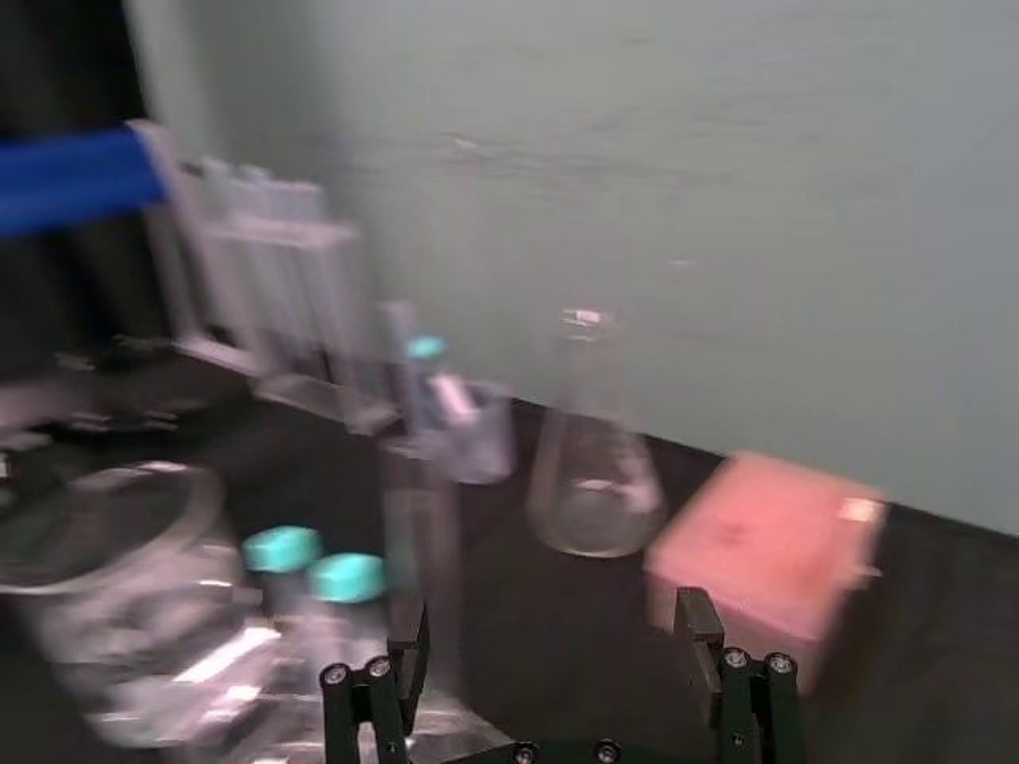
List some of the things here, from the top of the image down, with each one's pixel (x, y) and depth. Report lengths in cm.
- small plastic cup: [481, 452]; 45.5 cm
- glass erlenmeyer flask: [596, 491]; 45.7 cm
- glass beaker: [422, 535]; 41.0 cm
- pink box: [777, 548]; 32.9 cm

